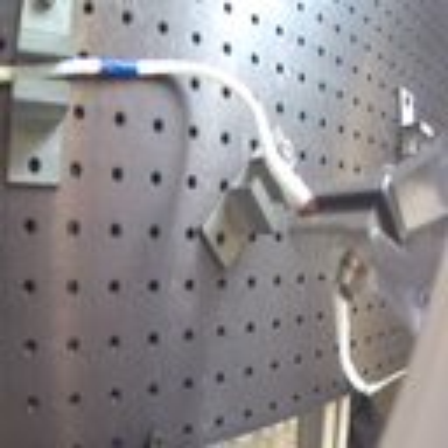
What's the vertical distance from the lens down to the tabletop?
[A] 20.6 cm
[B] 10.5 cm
[A] 20.6 cm
